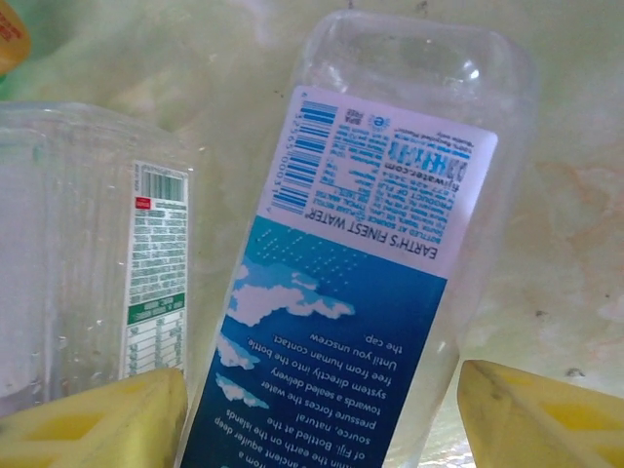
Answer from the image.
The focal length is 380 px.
<question>Is the spot at pixel (351,242) more than 20 cm from where the picture was taken? Answer yes or no.</question>
<answer>No.</answer>
<question>Is the spot at pixel (376,244) more than 5 cm from where the picture was taken? Answer yes or no.</question>
<answer>Yes.</answer>
<question>Is the spot at pixel (365,345) more than 11 cm from where the picture was taken? Answer yes or no.</question>
<answer>No.</answer>
